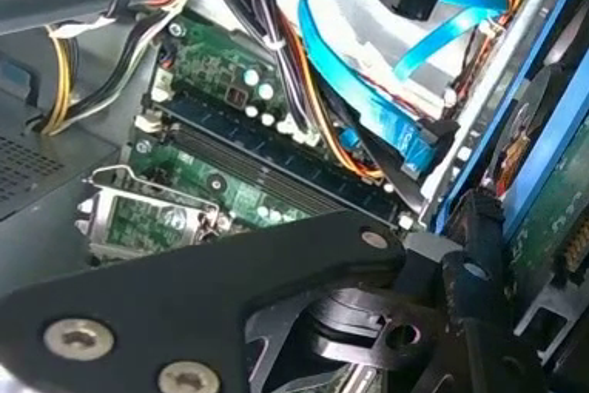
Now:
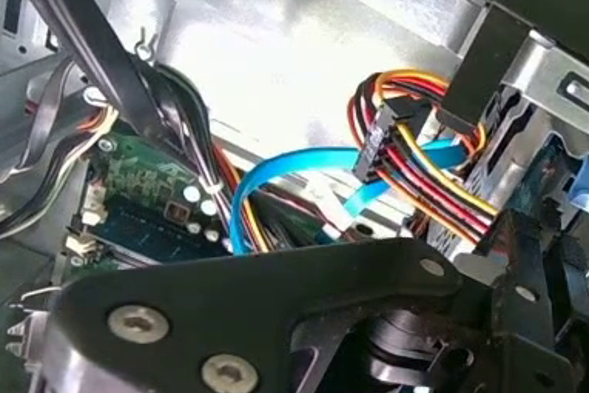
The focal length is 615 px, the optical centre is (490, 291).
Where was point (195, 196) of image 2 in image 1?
[253, 80]
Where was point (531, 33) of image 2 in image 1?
out of view
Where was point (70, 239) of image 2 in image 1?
[139, 118]
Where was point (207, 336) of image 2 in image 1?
on the gripper
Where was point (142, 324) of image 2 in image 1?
on the gripper
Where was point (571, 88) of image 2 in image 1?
out of view
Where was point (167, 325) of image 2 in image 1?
on the gripper
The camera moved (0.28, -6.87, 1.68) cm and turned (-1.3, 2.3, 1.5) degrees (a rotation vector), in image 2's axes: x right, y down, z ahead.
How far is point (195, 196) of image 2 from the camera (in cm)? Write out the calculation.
In image 1: (253, 80)
Lens distortion: small
Without the rotation = (253, 80) rotated by (1.3, -2.3, -1.5) degrees = (216, 67)
Parallax in y = 67 − 196 = -129 px
Pixels from centre = 67 − 291 = -224 px
Depth = (focal length × move down − pixels from centre × move ahead) / parallax = (615 × (-6.87) − (-224) × 1.68) / (-129) = (-4225.05 − (-376.32)) / (-129) = -3848.73 / (-129) = 29.8 cm
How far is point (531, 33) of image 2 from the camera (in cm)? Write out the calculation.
In image 1: out of view, so can't triangulate
Estimated depth ≈ 12.1 cm
